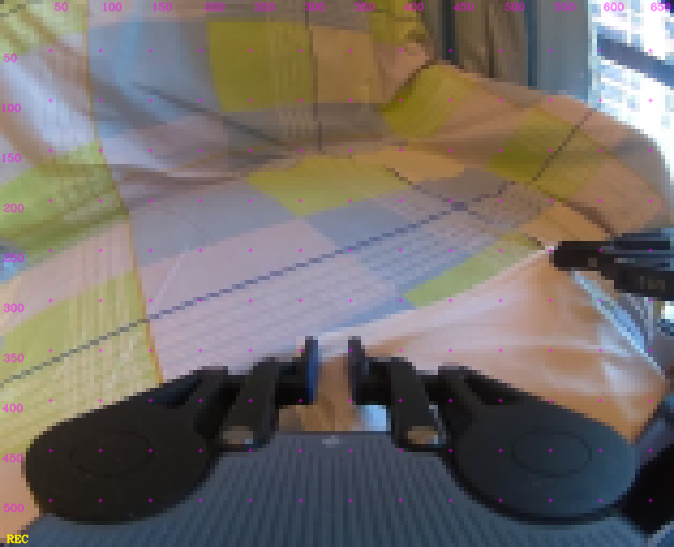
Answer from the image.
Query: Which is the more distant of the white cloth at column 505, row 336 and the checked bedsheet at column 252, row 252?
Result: the checked bedsheet
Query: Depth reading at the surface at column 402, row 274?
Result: approx. 25.0 centimetres
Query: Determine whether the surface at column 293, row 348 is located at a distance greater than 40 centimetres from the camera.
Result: no
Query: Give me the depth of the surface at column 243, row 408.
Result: approx. 6.9 centimetres
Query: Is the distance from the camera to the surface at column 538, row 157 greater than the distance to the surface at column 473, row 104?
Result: no
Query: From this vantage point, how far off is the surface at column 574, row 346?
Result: approx. 14.7 centimetres
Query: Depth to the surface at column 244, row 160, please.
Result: approx. 42.4 centimetres
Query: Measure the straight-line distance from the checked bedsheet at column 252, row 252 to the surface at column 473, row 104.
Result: approx. 46.1 centimetres
